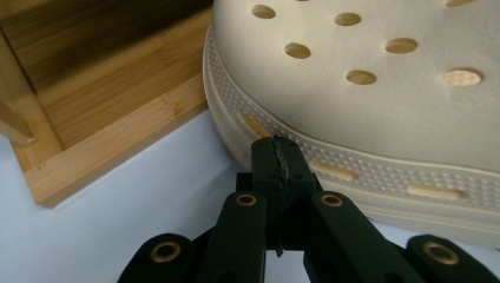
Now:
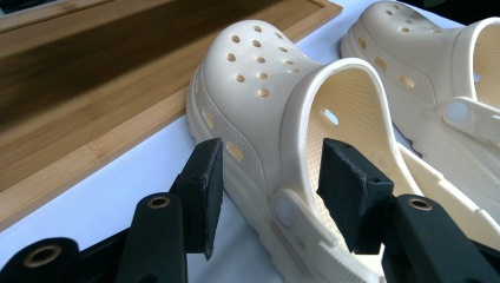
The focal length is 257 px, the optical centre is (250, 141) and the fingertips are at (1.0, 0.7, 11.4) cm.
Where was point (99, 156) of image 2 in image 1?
[176, 112]
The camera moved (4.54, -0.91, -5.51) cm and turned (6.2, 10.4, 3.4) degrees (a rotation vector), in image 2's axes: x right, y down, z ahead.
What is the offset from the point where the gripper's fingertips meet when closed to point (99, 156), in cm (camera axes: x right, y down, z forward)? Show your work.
Same point in image 1: (176, 112)
Lens distortion: small
With the camera's turn undone = (176, 112) rotated by (-6.2, -10.4, -3.4) degrees = (122, 145)
Shift in x = 122 - 99 = 23 px
Pixels from centre = 122 - 250 = -128 px
Depth = (focal length × move right - pixels from centre × move ahead) / shift = (257 × 4.54 - (-128) × (-5.51)) / 23 = (1166.78 - 705.28) / 23 = 461.5 / 23 = 20.1 cm
Right of the camera = (x - centre x) × depth / focal length = (99 - 250) × 20.1 / 257 = -11.8 cm
Down from the camera = (y - centre y) × depth / focal length = (156 - 141) × 20.1 / 257 = 1.2 cm
Offset = (right, down, depth) - fingertips = (-11.8, 1.2, 20.1) - (1.0, 0.7, 11.4) = (-12.8, 0.5, 8.7) cm
Would closing now pinch that exact spot? no
